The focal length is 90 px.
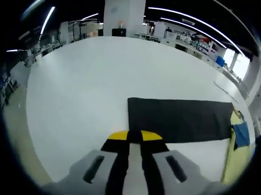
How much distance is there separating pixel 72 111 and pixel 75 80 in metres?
0.134

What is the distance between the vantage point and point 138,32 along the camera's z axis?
77.41 inches

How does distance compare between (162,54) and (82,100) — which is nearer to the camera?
(82,100)

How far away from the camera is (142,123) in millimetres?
145

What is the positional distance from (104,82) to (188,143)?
10.05 inches

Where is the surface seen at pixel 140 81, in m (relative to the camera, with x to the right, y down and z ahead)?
(0.019, -0.041, 0.244)

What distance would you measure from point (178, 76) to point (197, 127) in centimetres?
21.1

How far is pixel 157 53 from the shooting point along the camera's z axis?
19.30 inches

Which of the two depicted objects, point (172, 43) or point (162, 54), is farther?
point (172, 43)

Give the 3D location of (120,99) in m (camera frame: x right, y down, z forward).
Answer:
(-0.030, 0.009, 0.190)

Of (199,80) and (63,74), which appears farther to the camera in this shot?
(199,80)

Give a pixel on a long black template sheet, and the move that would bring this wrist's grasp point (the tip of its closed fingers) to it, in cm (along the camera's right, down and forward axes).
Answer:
(179, 119), offset (9.7, -0.1, 2.9)

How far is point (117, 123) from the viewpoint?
0.146m

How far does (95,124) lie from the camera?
13.9 cm

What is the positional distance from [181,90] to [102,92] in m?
0.224

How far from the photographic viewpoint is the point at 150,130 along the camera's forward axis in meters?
0.134

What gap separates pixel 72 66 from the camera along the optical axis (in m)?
0.310

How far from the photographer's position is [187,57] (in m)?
0.569
